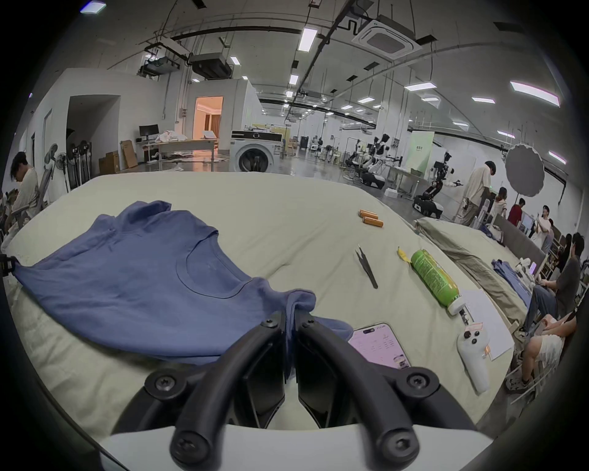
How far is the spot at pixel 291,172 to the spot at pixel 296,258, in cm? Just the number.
433.6
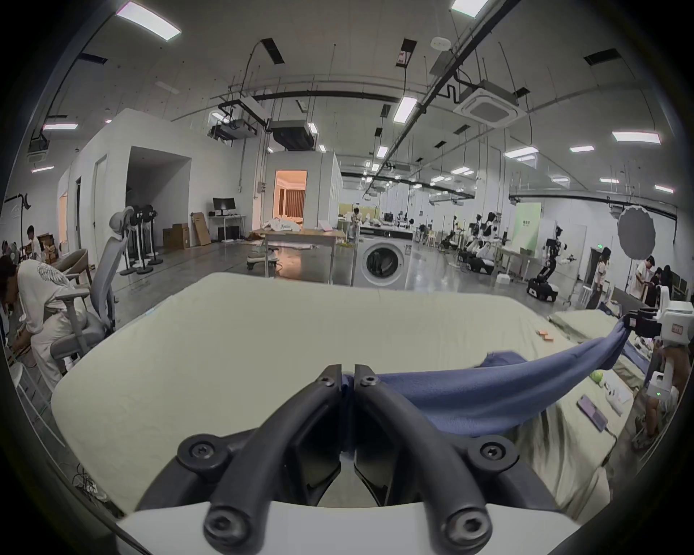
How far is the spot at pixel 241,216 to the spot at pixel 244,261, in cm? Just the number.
306.6
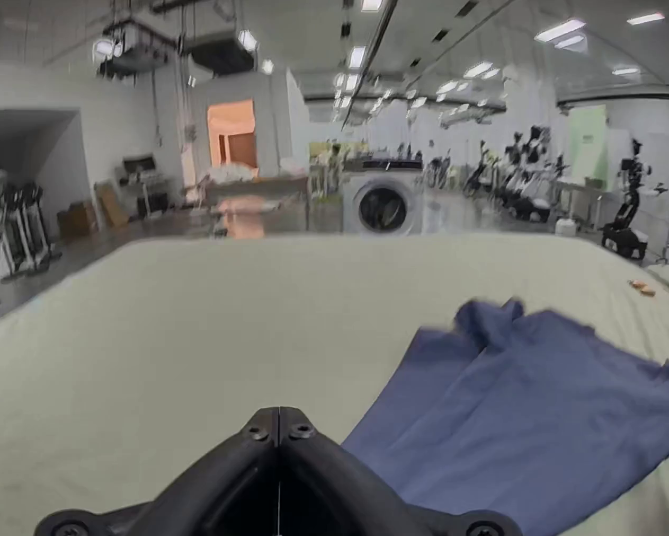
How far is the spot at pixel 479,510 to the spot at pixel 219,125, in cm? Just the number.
758.2
